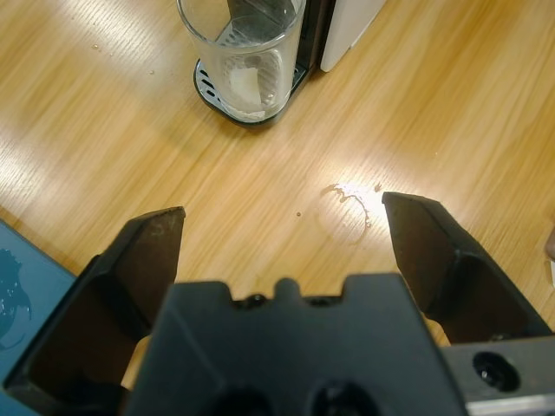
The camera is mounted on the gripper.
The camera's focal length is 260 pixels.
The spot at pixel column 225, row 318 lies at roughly 5.1 centimetres from the camera.
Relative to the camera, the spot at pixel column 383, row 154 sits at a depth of 24.8 centimetres.
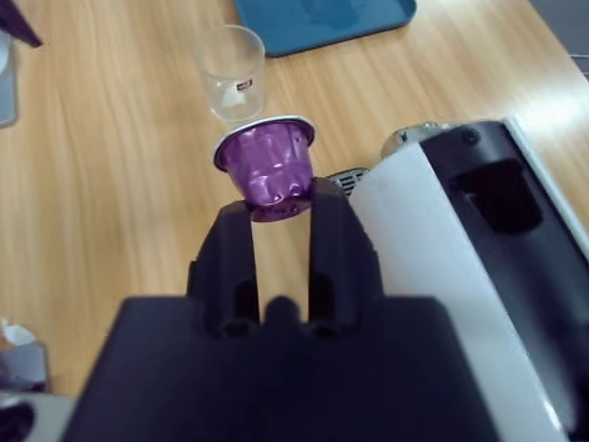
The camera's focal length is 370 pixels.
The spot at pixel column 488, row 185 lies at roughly 18.4 centimetres from the camera.
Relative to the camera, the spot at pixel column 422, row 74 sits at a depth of 47.4 centimetres.
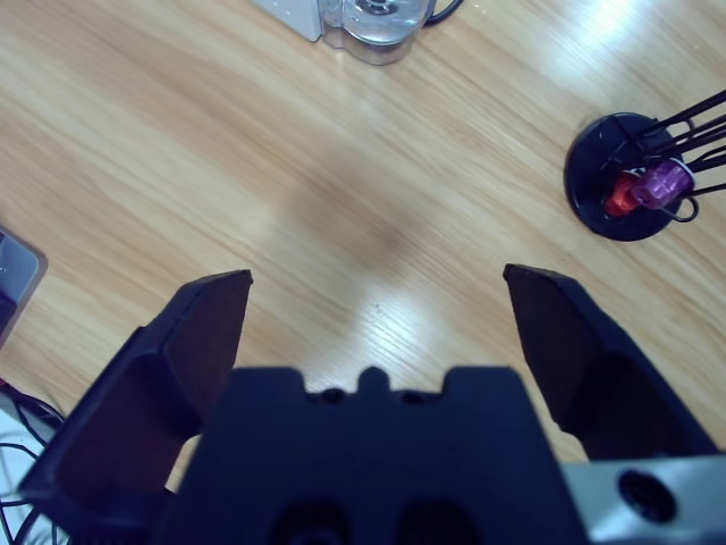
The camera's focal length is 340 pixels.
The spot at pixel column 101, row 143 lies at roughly 27.3 centimetres from the camera.
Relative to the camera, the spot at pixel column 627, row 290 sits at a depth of 30.3 centimetres.
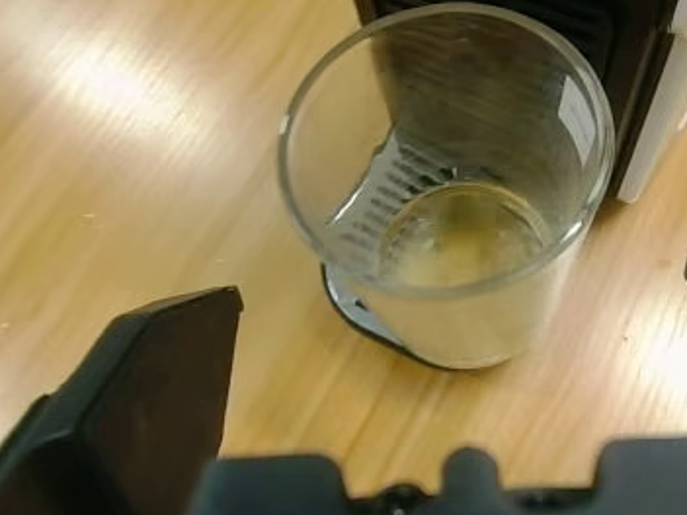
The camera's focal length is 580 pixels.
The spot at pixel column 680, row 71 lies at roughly 14.6 centimetres from the camera.
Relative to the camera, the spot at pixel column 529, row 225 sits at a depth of 19.4 centimetres.
